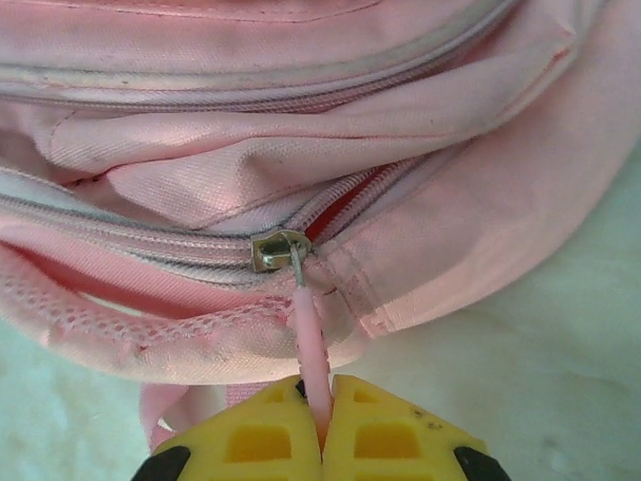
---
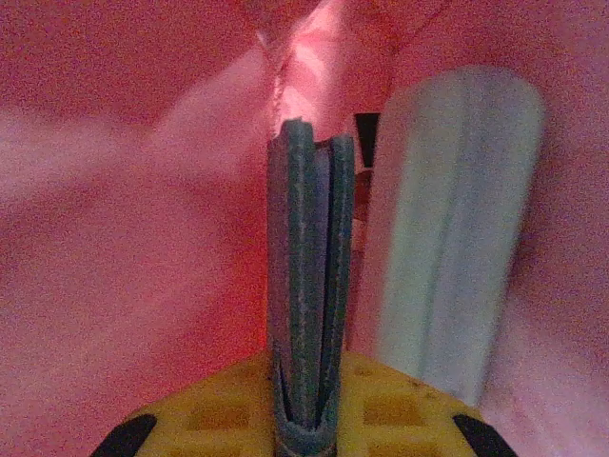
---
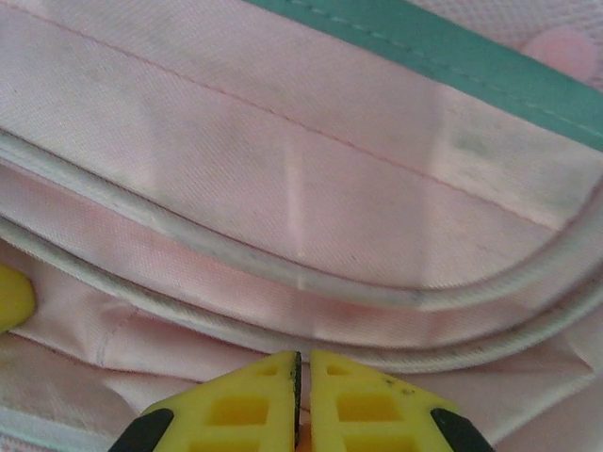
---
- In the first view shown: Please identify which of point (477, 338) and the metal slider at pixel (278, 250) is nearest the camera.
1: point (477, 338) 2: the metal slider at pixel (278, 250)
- 2
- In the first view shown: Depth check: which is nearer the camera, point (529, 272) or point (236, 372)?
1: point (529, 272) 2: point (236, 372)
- 2
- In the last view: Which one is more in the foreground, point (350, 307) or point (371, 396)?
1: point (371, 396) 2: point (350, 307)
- 1
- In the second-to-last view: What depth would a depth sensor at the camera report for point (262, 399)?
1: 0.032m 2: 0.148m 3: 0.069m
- 3
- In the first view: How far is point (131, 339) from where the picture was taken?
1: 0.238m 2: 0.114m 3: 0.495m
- 2
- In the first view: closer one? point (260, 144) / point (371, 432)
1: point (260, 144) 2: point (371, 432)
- 2
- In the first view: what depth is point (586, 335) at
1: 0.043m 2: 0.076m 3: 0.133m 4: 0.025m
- 3
